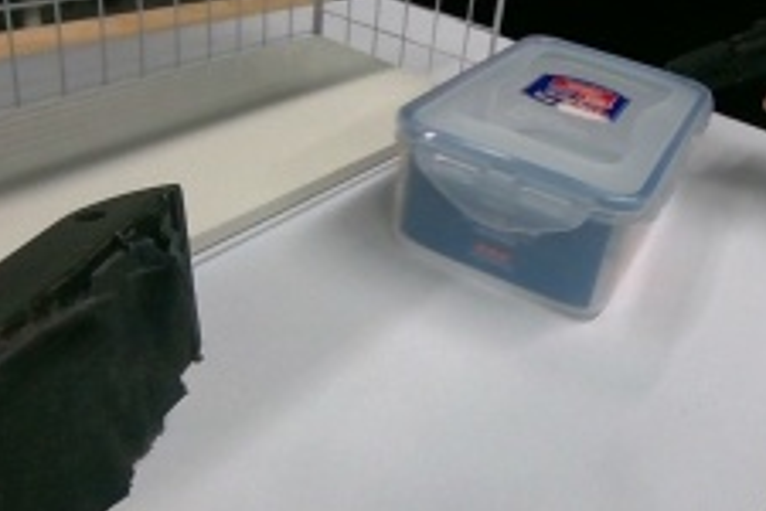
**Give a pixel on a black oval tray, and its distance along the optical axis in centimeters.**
I can't spot any black oval tray.

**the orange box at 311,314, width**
No orange box in view, so I can't say.

